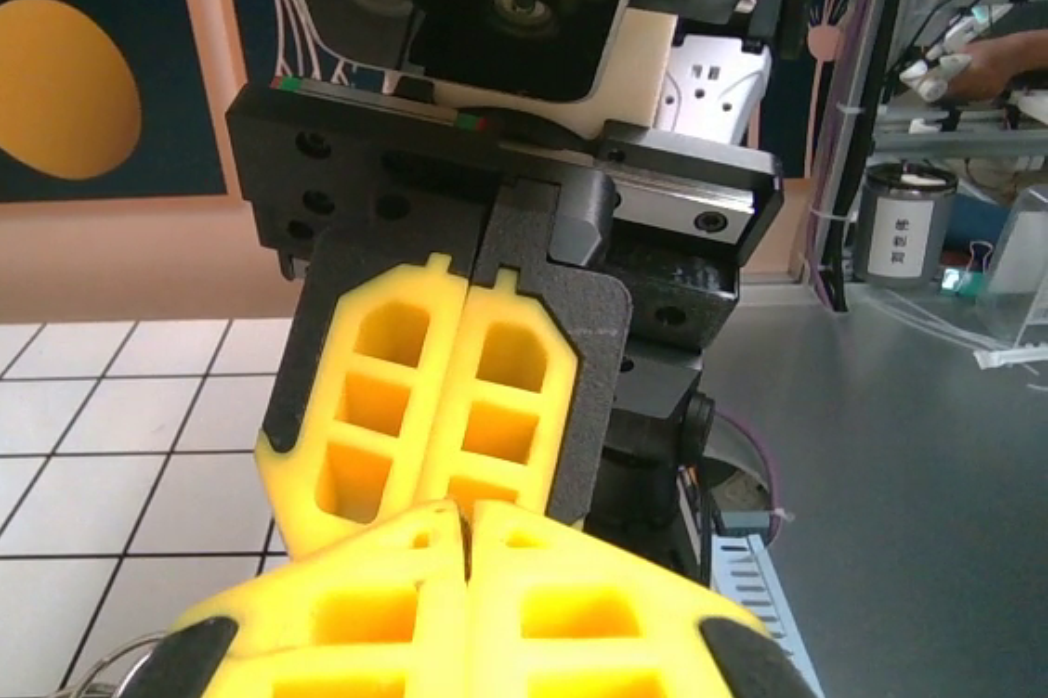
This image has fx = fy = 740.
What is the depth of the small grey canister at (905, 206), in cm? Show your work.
Real span ≈ 12.8 cm
Opposite edges: (888, 287), (915, 163)
Apparent span = sqrt((915 - 888)^2 + (287 - 163)^2) = 127 px
Distance from the camera = focal length * real span / apparent span = 740 * 12.8 / 127 = 74.6 cm
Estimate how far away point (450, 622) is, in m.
0.06
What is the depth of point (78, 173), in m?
0.76
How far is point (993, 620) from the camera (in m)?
0.44
